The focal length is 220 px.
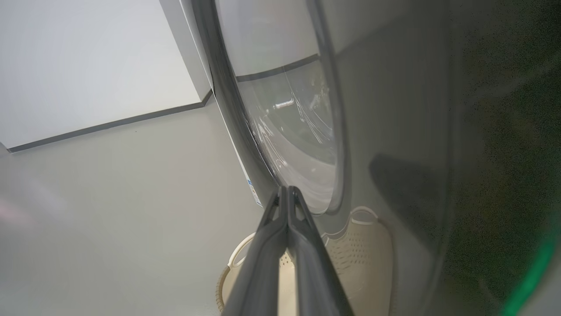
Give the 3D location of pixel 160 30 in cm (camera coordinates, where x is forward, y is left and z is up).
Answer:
(114.9, 64.1, 69.4)

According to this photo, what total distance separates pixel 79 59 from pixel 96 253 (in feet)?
3.731

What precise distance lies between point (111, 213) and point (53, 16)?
1.100 m

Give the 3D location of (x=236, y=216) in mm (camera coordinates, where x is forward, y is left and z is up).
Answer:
(688, 131, -189)

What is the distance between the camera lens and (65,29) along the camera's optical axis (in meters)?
1.078

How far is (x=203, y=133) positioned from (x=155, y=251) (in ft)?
2.310

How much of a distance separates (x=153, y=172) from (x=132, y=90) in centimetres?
65.7

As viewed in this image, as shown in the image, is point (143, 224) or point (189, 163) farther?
point (189, 163)

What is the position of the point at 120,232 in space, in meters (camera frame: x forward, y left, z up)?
(0.721, 0.537, -0.255)

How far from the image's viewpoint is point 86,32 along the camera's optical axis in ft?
3.635

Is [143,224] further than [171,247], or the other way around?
[143,224]

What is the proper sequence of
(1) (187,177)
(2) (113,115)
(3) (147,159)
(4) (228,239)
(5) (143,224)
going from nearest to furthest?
(4) (228,239), (5) (143,224), (1) (187,177), (3) (147,159), (2) (113,115)

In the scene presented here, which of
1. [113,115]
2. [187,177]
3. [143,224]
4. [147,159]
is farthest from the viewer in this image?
[113,115]

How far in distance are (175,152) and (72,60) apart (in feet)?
2.738

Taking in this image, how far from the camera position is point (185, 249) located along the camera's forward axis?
621 millimetres

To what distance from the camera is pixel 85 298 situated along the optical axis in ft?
1.783

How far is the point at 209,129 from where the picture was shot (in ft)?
4.044

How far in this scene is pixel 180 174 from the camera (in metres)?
0.936

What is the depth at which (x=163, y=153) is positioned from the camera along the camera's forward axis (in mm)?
1122

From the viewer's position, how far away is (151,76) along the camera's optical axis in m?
1.273

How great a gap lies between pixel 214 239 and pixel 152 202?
0.351 metres

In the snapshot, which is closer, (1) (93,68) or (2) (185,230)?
(2) (185,230)

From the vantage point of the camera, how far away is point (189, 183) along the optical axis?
34.31 inches
